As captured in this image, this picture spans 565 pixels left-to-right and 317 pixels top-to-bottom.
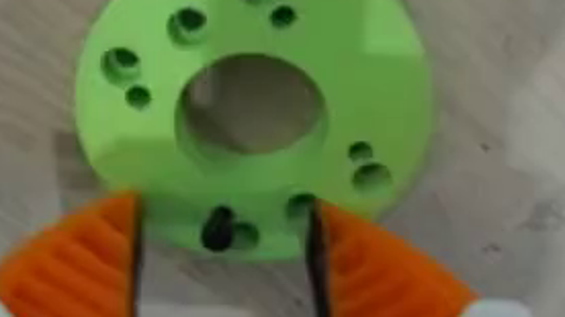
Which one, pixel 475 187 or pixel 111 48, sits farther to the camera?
pixel 475 187

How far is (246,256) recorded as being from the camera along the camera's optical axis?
199mm

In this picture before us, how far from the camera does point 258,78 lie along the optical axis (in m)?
0.20

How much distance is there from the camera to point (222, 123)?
20.3 cm

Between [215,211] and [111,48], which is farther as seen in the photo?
[215,211]

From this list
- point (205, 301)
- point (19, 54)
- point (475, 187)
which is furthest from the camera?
point (205, 301)

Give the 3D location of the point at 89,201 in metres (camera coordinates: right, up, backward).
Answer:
(-0.057, -0.013, -0.217)

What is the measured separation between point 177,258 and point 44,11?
0.274 feet

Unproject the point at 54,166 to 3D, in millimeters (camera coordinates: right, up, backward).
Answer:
(-66, -2, -211)

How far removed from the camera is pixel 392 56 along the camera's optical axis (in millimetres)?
175

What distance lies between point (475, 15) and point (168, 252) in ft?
0.36

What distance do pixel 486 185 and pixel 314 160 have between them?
2.05 inches

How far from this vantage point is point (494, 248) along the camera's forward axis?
225mm

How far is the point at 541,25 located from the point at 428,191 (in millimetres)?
53

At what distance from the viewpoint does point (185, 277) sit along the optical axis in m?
0.23

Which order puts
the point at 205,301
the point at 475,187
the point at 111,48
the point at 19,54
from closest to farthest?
1. the point at 111,48
2. the point at 19,54
3. the point at 475,187
4. the point at 205,301

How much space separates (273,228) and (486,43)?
7.1cm

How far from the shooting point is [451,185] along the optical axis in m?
0.21

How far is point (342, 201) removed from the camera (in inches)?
7.88

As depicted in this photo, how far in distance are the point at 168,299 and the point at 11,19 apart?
9.9 cm

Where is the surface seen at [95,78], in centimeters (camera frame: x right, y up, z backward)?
(-4.5, 1.9, -17.7)

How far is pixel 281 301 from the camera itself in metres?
0.23
